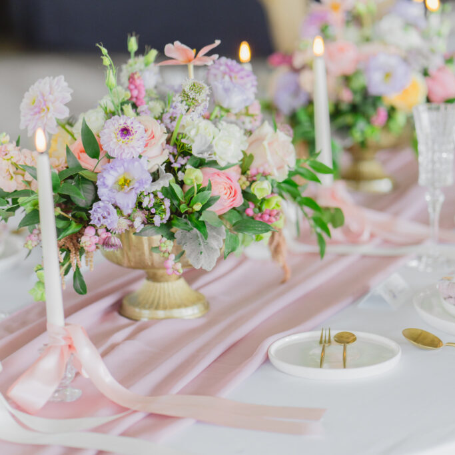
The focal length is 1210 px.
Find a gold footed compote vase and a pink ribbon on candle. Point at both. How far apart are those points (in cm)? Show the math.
Gold footed compote vase: pixel (156, 282), depth: about 146.7 cm
Pink ribbon on candle: pixel (166, 406), depth: about 120.4 cm
Gap in the image plane: about 11.3 cm
Depth gap = 146.7 - 120.4 = 26.3 cm
Distance = sqrt(gap in the image plane^2 + depth gap^2) = sqrt(11.3^2 + 26.3^2) = 28.6 cm
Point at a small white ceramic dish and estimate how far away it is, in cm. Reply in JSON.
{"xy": [332, 368], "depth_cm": 126.4}
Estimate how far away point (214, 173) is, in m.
1.35
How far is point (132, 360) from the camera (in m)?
1.34
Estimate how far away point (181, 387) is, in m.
1.26
